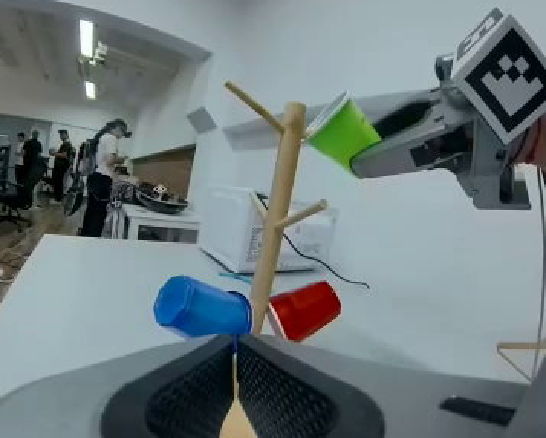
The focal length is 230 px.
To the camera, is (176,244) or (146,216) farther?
(146,216)

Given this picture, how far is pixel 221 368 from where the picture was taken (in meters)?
0.091

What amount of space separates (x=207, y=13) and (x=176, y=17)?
29.8 cm

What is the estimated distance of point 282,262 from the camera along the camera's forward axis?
2.456 ft

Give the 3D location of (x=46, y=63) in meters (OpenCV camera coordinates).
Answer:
(-4.531, -3.346, 2.831)

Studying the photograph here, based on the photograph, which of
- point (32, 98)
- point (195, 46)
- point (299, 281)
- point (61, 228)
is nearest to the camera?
point (299, 281)

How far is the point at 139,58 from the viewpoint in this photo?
2780 mm

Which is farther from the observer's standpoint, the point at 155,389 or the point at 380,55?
the point at 380,55

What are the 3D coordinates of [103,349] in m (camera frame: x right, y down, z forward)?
(-0.223, 0.181, 0.234)

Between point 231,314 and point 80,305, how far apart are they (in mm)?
315

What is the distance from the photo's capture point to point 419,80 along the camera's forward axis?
2.421ft

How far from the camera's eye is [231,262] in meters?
0.651

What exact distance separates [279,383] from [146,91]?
5.736 metres

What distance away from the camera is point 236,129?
1708 mm

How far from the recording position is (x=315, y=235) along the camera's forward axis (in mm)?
791

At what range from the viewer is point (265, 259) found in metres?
0.226

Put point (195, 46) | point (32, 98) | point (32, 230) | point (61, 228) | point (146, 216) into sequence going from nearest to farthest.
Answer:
point (146, 216) < point (195, 46) < point (32, 230) < point (61, 228) < point (32, 98)

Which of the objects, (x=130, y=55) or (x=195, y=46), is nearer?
(x=195, y=46)

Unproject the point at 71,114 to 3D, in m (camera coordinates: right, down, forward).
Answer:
(-4.526, -2.486, 3.793)

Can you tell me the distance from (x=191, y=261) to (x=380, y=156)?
0.635 m

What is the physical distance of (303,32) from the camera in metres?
1.187

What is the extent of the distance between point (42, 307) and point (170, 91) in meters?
4.121

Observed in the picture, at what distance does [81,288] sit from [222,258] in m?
0.406
